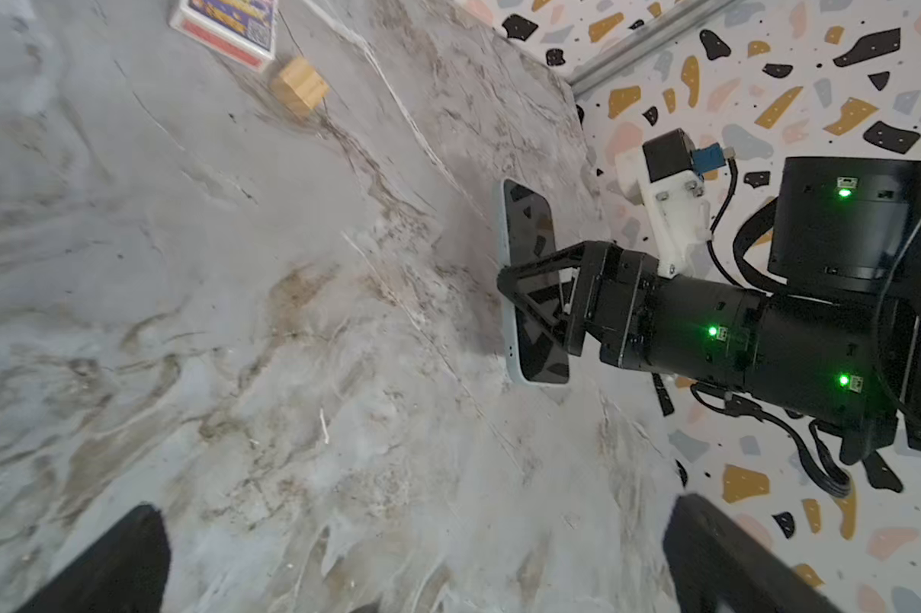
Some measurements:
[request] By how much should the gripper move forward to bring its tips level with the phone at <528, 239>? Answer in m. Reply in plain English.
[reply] The forward distance from the fingertips along the gripper's axis to the phone at <528, 239> is 0.303 m.
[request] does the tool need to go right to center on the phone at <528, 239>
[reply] Yes
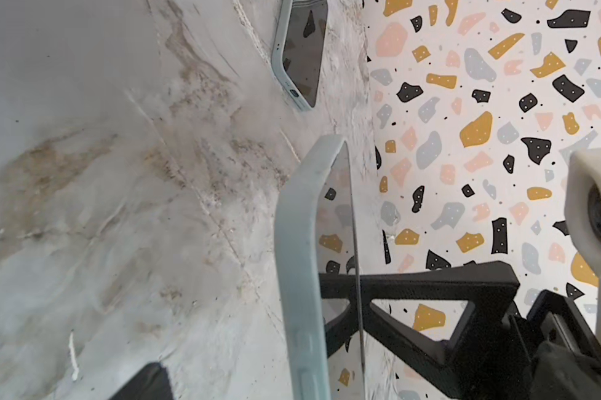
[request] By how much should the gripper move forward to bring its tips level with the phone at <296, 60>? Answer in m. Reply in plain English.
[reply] The forward distance from the fingertips along the gripper's axis to the phone at <296, 60> is 0.323 m.
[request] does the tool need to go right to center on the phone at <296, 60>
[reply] No
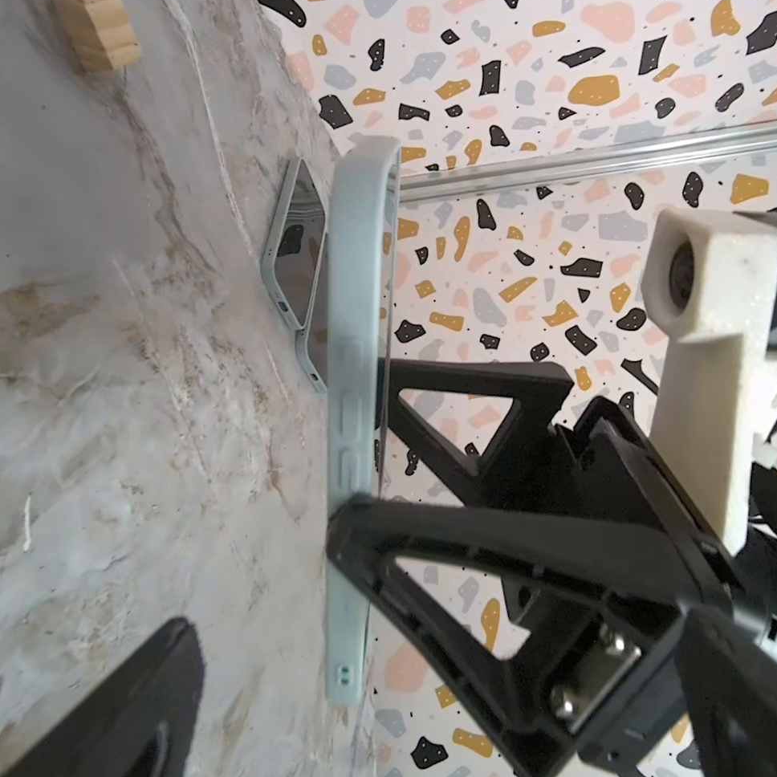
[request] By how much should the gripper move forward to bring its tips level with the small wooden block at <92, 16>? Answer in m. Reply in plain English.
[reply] The forward distance from the fingertips along the gripper's axis to the small wooden block at <92, 16> is 0.218 m.
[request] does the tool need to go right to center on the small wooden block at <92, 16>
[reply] No
